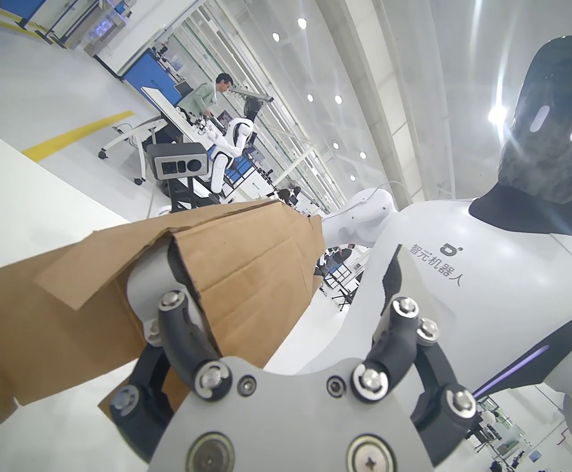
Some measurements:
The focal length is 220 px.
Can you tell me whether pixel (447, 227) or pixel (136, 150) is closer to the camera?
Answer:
Closer: pixel (447, 227)
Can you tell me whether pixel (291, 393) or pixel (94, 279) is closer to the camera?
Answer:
Closer: pixel (291, 393)
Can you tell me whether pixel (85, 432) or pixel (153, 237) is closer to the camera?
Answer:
Closer: pixel (153, 237)
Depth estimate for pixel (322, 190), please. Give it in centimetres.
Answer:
Somewhere near 646.7 centimeters.
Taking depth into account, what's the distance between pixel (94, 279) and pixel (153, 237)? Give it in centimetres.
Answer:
They're about 2.6 centimeters apart.
